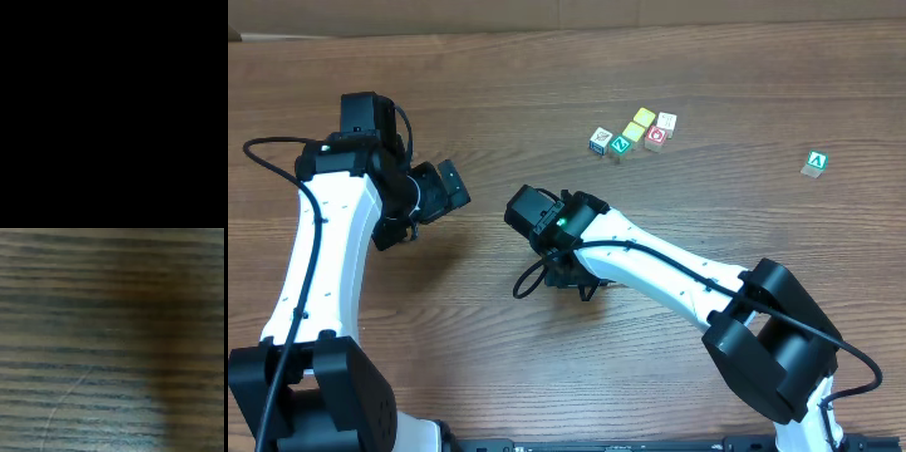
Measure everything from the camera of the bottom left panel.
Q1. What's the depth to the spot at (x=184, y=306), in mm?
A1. ~122 mm.

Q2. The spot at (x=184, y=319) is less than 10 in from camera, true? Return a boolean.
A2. True

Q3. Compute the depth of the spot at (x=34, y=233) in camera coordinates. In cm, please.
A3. ~12.4 cm.

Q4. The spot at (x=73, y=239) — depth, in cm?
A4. ~12.3 cm.

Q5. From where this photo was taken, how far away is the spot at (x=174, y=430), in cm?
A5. ~12.9 cm.

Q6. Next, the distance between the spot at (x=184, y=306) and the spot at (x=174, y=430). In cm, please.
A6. ~3.4 cm.

